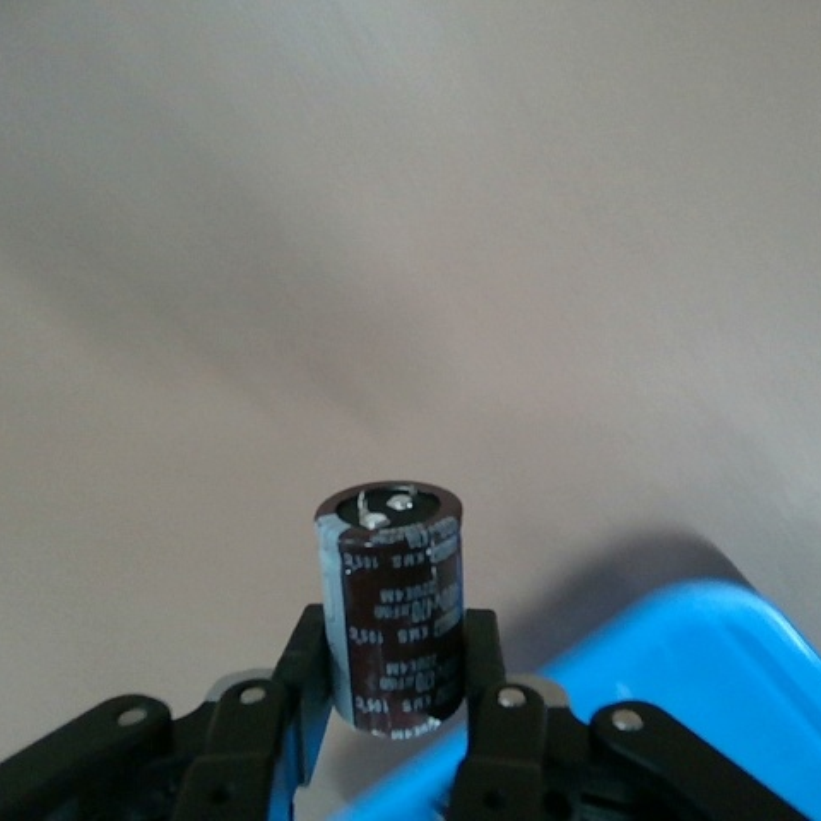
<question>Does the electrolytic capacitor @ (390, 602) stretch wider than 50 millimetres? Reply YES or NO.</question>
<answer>NO</answer>
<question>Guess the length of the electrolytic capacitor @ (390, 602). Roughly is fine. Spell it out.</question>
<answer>fifty-two millimetres</answer>
